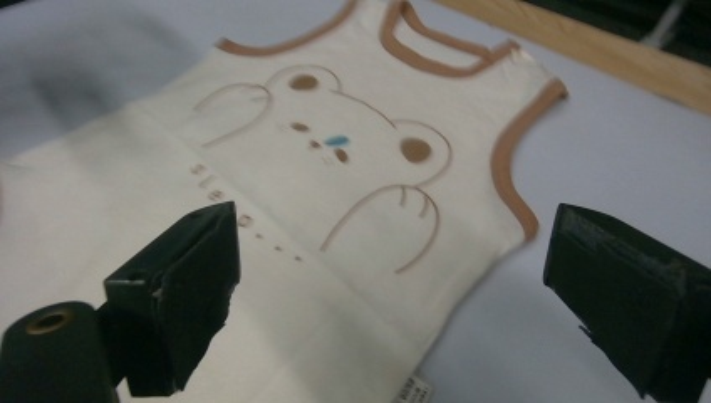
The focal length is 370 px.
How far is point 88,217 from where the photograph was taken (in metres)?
0.221

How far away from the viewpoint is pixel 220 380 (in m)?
0.164

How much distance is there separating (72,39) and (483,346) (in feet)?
1.426

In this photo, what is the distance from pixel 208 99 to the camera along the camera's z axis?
11.11 inches

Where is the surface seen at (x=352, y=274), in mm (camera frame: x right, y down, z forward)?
(-1, 39, 192)

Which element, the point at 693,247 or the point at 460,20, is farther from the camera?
the point at 460,20

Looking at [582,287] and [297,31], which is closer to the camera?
[582,287]

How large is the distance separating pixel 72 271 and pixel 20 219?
0.199 ft

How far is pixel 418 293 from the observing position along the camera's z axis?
0.185 m

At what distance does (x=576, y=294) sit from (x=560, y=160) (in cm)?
17.9

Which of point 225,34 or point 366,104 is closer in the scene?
point 366,104

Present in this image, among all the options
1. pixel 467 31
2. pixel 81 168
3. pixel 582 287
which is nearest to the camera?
pixel 582 287

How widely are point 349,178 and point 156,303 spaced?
6.92 inches

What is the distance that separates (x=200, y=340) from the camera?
0.236 ft

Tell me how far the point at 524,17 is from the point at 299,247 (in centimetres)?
34.5

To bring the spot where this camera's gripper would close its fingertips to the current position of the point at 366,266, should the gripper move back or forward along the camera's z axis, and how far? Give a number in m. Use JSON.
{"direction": "forward", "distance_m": 0.083}

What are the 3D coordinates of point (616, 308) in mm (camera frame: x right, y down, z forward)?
(51, 21, 71)

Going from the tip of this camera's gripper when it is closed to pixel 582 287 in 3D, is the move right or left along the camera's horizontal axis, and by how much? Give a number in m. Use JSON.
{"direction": "right", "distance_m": 0.041}

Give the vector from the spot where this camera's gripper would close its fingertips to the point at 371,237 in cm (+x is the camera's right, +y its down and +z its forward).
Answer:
(0.0, 1.4, 9.3)

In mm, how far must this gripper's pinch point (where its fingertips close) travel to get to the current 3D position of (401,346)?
85

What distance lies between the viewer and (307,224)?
0.212m

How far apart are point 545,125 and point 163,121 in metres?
0.275

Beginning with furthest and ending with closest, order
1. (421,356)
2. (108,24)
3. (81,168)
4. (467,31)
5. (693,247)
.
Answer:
1. (108,24)
2. (467,31)
3. (81,168)
4. (693,247)
5. (421,356)

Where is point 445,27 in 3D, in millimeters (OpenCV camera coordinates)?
(82, -158, 330)

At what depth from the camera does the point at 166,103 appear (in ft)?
0.925

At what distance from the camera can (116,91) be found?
11.61 inches

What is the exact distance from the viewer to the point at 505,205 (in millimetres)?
213
